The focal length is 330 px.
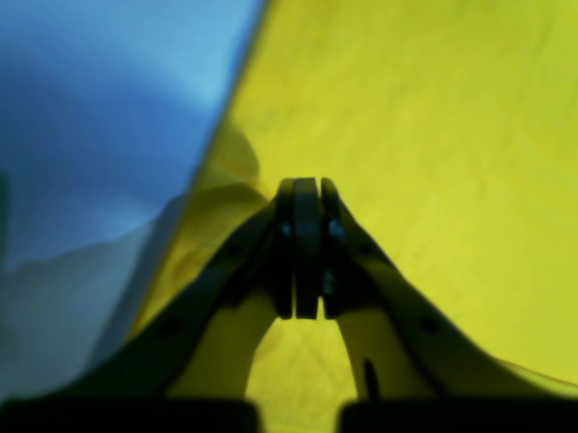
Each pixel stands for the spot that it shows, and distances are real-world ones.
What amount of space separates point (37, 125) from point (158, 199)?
4.7 centimetres

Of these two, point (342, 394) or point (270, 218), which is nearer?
point (270, 218)

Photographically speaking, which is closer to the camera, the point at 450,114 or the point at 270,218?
the point at 270,218

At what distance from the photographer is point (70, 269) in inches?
5.05

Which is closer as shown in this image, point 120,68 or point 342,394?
point 120,68

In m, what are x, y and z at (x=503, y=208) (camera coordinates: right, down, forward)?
(0.128, -0.004, 0.188)

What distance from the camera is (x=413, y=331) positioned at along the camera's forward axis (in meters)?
0.061

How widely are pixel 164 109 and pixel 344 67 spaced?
0.079 m

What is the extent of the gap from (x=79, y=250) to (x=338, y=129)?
0.117 metres

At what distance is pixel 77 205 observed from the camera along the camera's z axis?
126 millimetres

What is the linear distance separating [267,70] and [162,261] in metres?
0.090

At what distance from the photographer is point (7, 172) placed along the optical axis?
11.9 centimetres

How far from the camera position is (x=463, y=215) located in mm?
179

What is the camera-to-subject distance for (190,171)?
0.444 ft

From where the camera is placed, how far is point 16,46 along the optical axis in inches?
4.52

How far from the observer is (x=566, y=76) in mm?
190

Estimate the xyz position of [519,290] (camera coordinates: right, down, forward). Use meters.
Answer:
(0.149, 0.048, 0.203)

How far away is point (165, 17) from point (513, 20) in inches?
7.01

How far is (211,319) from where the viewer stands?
0.066 metres

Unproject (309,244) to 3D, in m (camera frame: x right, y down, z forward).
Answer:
(0.006, 0.008, 0.093)

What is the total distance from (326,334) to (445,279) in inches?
3.03
